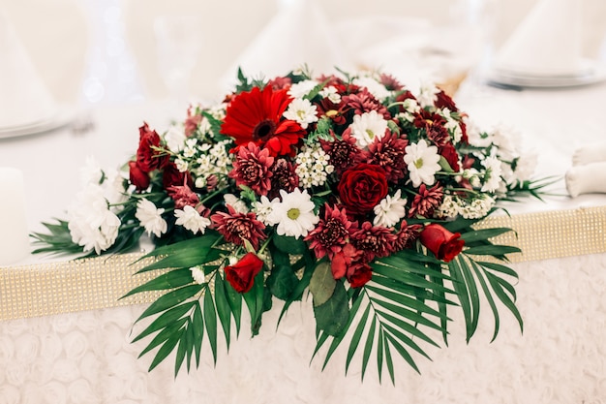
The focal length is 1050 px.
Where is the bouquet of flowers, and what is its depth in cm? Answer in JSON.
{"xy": [313, 216], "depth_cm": 129.7}
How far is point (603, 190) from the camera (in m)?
1.548
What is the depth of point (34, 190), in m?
1.675
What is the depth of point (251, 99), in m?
1.355
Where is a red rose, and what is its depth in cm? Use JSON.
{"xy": [362, 187], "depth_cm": 129.1}
